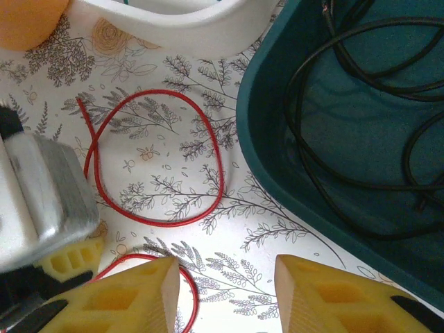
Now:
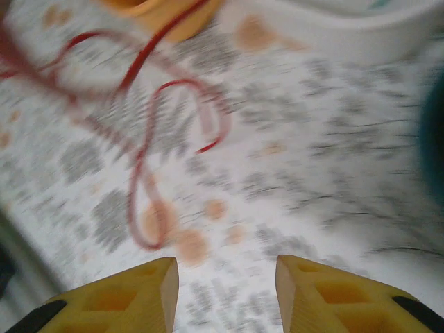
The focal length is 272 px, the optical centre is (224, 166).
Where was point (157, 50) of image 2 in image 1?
[8, 61]
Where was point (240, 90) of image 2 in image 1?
[105, 98]
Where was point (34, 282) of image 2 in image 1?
out of view
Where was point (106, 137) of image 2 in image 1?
out of view
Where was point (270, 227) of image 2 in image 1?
[157, 236]
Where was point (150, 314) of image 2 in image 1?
on the gripper
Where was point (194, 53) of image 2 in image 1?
[48, 61]
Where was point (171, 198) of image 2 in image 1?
hidden
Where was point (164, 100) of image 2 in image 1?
[25, 118]
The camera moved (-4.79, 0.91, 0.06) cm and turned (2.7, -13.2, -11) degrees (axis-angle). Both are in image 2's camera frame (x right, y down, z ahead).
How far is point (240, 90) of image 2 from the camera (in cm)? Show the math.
Match in image 1: (105, 98)
Lens distortion: small
With the camera's turn undone = (105, 98) rotated by (-2.7, 13.2, 11) degrees = (187, 101)
Disparity in x = 187 - 240 = -53 px
Pixels from centre = 187 - 224 = -37 px
Depth = (focal length * move right - pixels from centre * move ahead) / disparity = (272 * (-4.79) - (-37) * 0.06) / (-53) = (-1302.88 - (-2.22)) / (-53) = -1300.66 / (-53) = 24.5 cm
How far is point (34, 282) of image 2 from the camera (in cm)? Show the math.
Match in image 1: out of view, so can't triangulate
Estimated depth: about 30.7 cm
